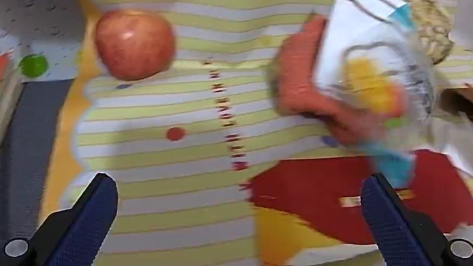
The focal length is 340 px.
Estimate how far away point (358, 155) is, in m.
0.223
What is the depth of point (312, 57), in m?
0.252
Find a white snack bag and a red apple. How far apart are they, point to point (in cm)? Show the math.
White snack bag: pixel (371, 55), depth ≈ 24.2 cm
Red apple: pixel (134, 52), depth ≈ 29.0 cm
Offset in the image plane ≈ 19.4 cm
Depth offset = 29.0 − 24.2 = 4.8 cm
Distance = √(offset in the image plane² + depth offset²) = √(19.4² + 4.8²) = 20.0 cm
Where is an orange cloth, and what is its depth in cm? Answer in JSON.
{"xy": [300, 77], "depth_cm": 24.5}
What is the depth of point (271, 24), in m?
0.365
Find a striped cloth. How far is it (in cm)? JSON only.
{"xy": [180, 262], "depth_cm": 16.9}
